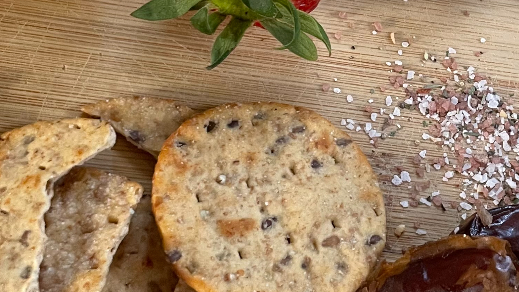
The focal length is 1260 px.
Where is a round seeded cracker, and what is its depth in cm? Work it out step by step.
Position in the image: (268, 210)
Endpoints: (164, 151), (371, 269)
Span in pixels = √((371 - 164)² + (269 - 151)²) = 238 px
Actual span ≈ 5.4 cm
Distance = focal length × actual span / span in pixels = 1260 × 5.4 / 238 = 28.6 cm
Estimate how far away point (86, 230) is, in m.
0.28
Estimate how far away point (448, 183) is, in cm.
31.0
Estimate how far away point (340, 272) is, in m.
0.28
